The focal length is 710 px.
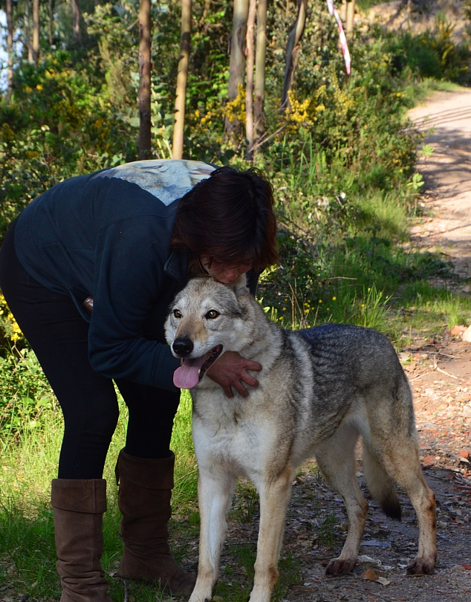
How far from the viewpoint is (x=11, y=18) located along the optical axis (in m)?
19.6

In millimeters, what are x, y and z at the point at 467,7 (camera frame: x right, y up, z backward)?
(8642, 10902, -26369)

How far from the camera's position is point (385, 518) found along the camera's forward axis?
4.20 meters

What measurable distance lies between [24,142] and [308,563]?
4676 millimetres

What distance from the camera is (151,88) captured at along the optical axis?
7.42 m

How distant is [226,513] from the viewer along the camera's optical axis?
312 cm

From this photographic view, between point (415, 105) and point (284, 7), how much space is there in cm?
649

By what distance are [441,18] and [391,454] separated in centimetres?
2527

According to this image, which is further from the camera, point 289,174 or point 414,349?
point 289,174

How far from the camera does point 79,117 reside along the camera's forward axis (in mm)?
7405

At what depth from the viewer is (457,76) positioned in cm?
2262

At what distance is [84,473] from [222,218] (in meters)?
1.19

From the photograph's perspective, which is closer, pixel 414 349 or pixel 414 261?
pixel 414 349

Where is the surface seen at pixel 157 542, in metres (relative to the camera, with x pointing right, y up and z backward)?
(-0.37, -1.14, -3.33)

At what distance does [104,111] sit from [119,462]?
6284 mm

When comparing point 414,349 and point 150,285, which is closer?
point 150,285

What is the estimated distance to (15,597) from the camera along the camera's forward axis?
3179 millimetres

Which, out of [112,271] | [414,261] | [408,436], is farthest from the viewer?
[414,261]

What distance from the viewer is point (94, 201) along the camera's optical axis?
2806 millimetres

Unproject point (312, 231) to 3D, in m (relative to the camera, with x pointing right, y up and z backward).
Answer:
(0.90, 0.81, -8.26)

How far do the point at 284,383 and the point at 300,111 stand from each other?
27.8ft

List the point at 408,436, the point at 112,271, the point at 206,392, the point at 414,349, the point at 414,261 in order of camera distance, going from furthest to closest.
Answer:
the point at 414,261 → the point at 414,349 → the point at 408,436 → the point at 206,392 → the point at 112,271

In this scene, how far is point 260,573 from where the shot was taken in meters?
3.00
